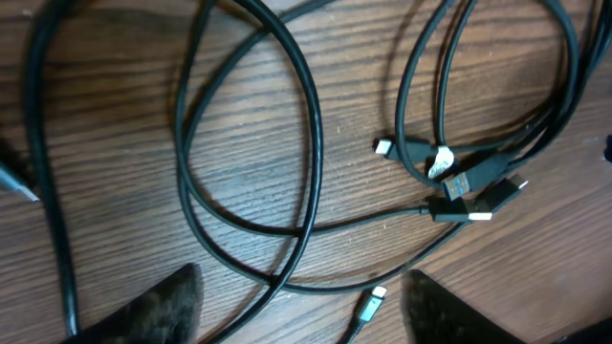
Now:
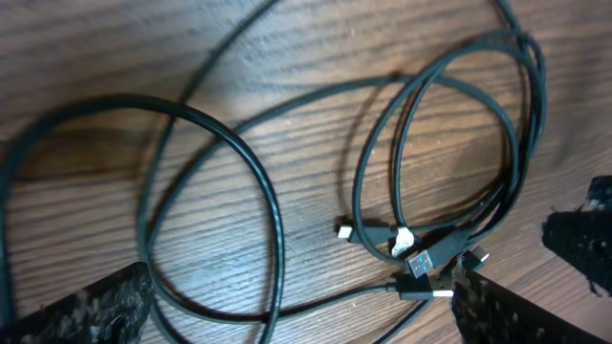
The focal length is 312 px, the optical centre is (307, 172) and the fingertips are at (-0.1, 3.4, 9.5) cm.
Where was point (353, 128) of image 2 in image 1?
[401, 30]
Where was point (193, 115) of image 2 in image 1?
out of view
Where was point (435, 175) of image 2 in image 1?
[482, 92]
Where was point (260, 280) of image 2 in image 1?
[294, 194]
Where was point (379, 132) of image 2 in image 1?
[428, 36]
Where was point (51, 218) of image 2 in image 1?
[85, 111]
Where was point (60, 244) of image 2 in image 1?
[97, 140]
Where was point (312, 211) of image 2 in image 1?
[351, 123]
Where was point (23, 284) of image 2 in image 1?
[63, 179]
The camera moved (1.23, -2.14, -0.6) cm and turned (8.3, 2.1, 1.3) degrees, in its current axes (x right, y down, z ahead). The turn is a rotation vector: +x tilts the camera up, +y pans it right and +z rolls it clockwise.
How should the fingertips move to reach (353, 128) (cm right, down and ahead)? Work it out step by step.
Match in image 1: (401, 30)
Lens distortion: small
With the camera's turn undone = (401, 30) rotated by (-8.3, -2.1, -1.3) degrees = (382, 81)
Shift in y = 81 − 128 = -47 px
Pixels from centre = 81 − 172 = -91 px
Depth = (focal length × move down − pixels from centre × move ahead) / shift = (312 × (-2.14) − (-91) × (-0.6)) / (-47) = (-667.68 − 54.6) / (-47) = -722.28 / (-47) = 15.4 cm
Right of the camera = (x − centre x) × depth / focal length = (353 − 307) × 15.4 / 312 = 2.3 cm
Down from the camera = (y − centre y) × depth / focal length = (128 − 172) × 15.4 / 312 = -2.2 cm
From the fingertips = (right, down, depth) − fingertips = (2.3, -2.2, 15.4) − (-0.1, 3.4, 9.5) = (2.4, -5.6, 5.9) cm
Between the fingers? no
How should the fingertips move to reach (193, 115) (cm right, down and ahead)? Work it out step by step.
Match in image 1: out of view, so can't triangulate
Estimated depth ≈ 12.0 cm
Right of the camera = (x − centre x) × depth / focal length = (193 − 307) × 12.0 / 312 = -4.4 cm
Down from the camera = (y − centre y) × depth / focal length = (115 − 172) × 12.0 / 312 = -2.2 cm
From the fingertips = (right, down, depth) − fingertips = (-4.4, -2.2, 12.0) − (-0.1, 3.4, 9.5) = (-4.3, -5.6, 2.5) cm
Between the fingers? no
